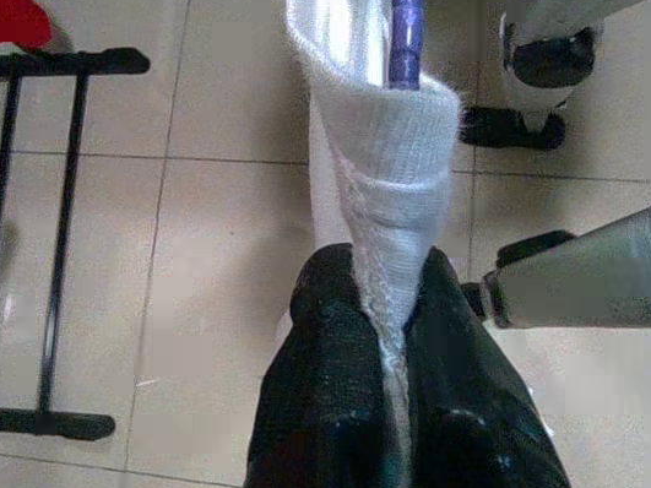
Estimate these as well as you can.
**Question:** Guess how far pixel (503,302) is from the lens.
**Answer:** roughly 50.0 centimeters

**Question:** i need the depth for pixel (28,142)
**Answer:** roughly 93.8 centimeters

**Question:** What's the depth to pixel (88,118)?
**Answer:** roughly 93.0 centimeters

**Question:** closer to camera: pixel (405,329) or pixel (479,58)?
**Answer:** pixel (405,329)

